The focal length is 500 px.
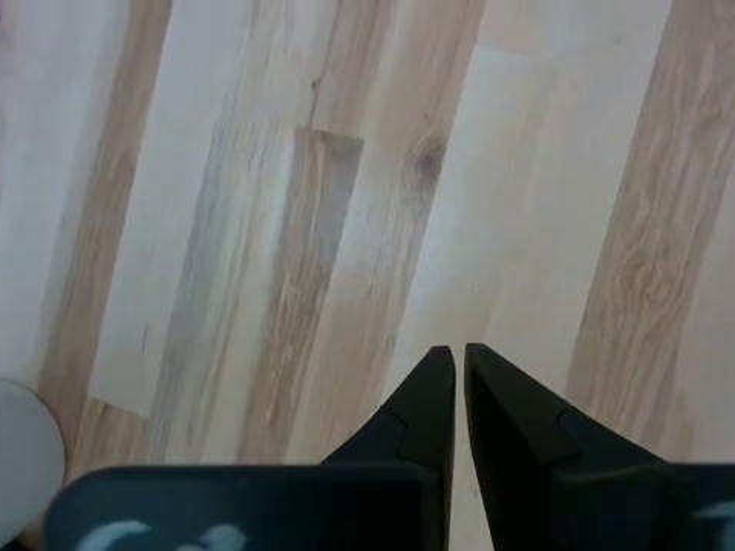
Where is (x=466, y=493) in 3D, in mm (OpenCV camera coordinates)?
(52, 115, 255)

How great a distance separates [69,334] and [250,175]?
0.152 m

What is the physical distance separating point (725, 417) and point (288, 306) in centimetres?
22.8

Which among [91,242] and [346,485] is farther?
[91,242]

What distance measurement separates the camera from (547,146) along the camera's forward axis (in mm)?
242

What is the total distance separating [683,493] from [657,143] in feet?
0.791

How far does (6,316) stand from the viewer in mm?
329

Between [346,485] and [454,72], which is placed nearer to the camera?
[346,485]

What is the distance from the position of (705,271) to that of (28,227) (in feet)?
1.263

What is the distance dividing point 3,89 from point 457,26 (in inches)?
11.07

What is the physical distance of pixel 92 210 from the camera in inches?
12.26

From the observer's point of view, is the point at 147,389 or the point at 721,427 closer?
the point at 721,427

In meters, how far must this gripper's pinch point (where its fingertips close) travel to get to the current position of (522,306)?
0.150

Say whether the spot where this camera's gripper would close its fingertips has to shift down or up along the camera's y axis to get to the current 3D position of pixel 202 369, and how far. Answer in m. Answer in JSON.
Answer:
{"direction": "down", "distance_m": 0.034}

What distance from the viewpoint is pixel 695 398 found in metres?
0.224

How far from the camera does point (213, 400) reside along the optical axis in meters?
0.292

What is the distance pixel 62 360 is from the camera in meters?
0.319

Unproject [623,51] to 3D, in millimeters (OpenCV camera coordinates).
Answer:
(125, -110, 231)

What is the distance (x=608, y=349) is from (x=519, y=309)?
0.047 metres

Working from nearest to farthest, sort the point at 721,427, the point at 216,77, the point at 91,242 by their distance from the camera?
the point at 721,427 → the point at 216,77 → the point at 91,242

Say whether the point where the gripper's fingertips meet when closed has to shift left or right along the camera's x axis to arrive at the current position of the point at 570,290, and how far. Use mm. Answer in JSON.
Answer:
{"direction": "right", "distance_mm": 82}

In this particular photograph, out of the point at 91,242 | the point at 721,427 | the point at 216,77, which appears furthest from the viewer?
the point at 91,242

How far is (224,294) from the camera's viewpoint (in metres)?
0.289

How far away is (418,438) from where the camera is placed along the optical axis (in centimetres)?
6.4

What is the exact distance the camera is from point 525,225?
0.803 ft

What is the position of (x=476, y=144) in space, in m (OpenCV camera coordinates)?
(0.056, -0.067, 0.251)

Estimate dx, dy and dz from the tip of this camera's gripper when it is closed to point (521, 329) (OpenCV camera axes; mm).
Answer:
(59, 7, 138)
